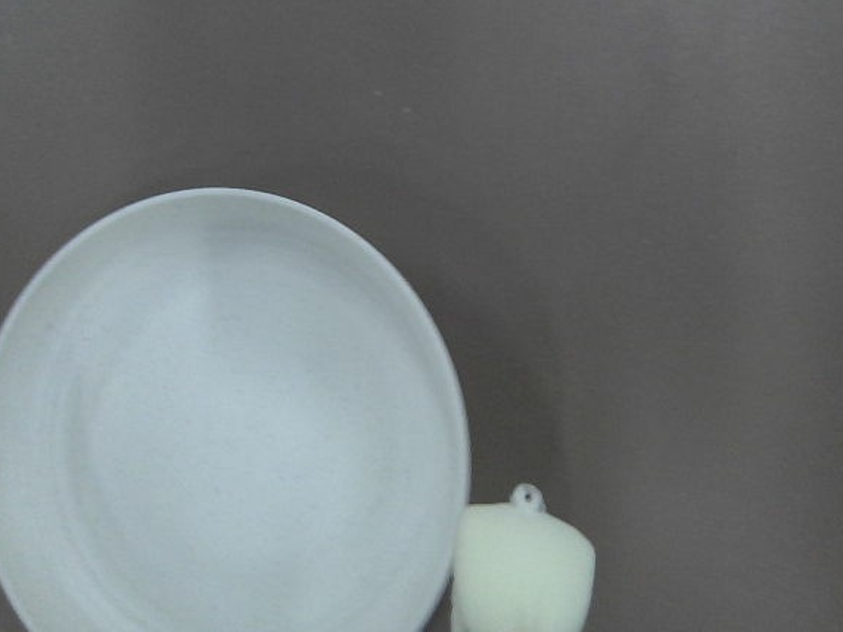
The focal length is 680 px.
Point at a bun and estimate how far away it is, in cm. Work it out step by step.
Location: (525, 569)
Opposite edges: (454, 557), (596, 557)
Apparent span = 596 - 454 = 142 px
Real span ≈ 3.6 cm
Depth = focal length × real span / apparent span = 680 × 3.6 / 142 = 17.2 cm
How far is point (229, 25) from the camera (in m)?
0.298
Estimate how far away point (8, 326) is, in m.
0.269
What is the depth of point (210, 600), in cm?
27.4
